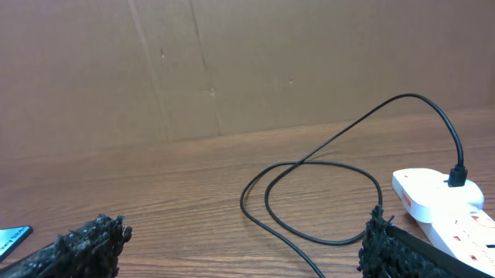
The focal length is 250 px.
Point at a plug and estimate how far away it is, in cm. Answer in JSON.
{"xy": [458, 176], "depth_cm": 26.7}
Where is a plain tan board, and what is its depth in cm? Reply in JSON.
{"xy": [312, 59], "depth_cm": 56.4}
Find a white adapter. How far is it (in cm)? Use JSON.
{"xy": [444, 207], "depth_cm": 26.5}
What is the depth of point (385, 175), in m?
0.401
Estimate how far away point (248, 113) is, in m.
0.635
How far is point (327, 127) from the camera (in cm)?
59.9
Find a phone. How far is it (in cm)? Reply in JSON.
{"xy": [14, 235], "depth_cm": 41.8}
